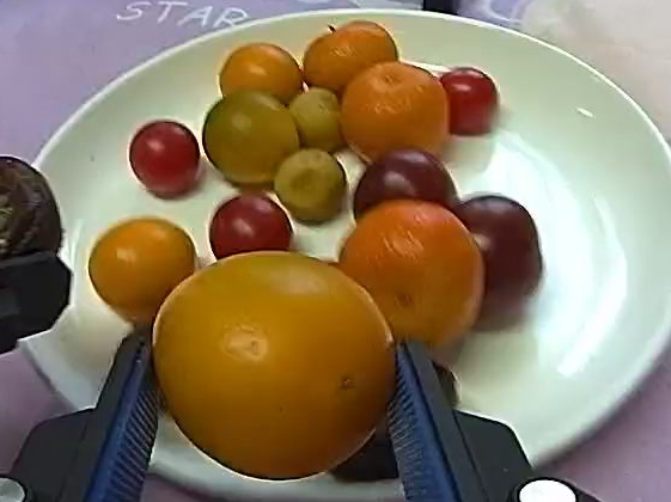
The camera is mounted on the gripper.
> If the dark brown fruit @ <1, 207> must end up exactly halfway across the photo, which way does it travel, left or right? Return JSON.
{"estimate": "right"}
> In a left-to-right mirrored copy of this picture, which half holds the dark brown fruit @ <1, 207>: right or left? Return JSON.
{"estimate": "right"}
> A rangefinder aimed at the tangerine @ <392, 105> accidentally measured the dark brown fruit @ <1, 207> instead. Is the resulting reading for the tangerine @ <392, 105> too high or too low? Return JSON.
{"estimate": "too low"}
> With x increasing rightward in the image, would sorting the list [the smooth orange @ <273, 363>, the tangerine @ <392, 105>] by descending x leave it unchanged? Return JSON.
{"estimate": "no"}
